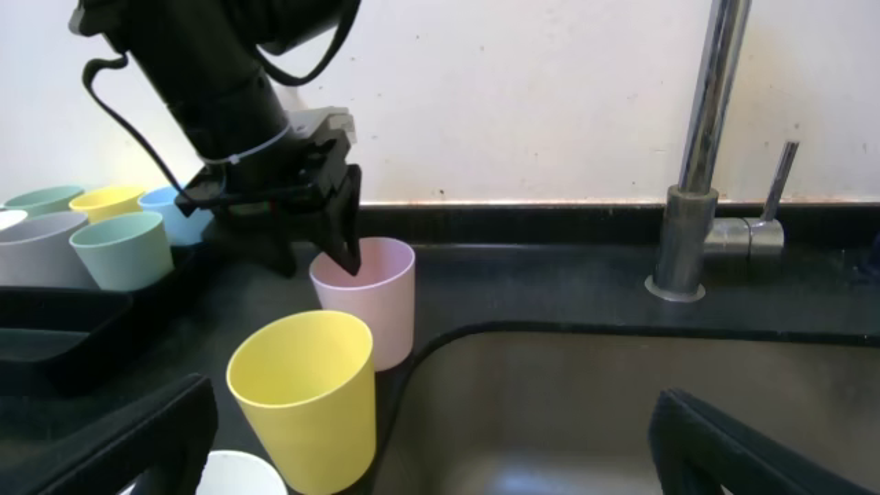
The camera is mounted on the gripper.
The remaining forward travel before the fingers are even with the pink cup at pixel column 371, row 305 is 17 cm.
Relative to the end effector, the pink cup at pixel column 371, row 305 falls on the left.
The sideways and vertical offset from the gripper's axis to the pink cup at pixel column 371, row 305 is 5 cm to the left and 10 cm down.
